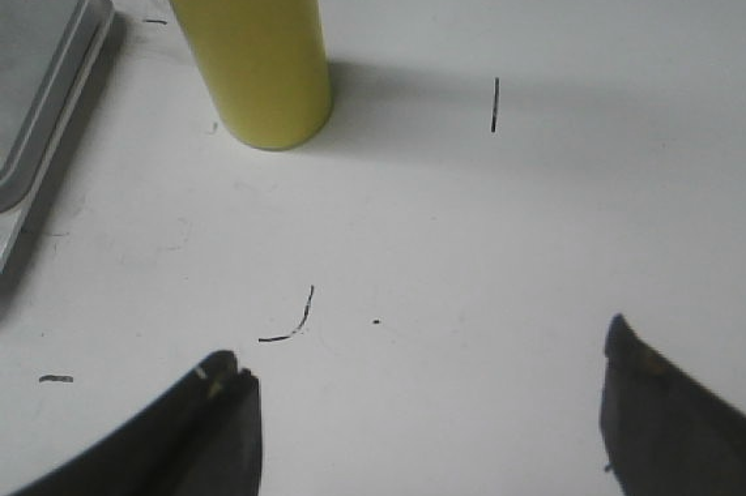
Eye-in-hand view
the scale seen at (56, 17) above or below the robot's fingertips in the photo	above
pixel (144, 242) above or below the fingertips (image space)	above
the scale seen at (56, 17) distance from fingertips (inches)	13
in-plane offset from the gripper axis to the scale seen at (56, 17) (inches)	left: 8, up: 2
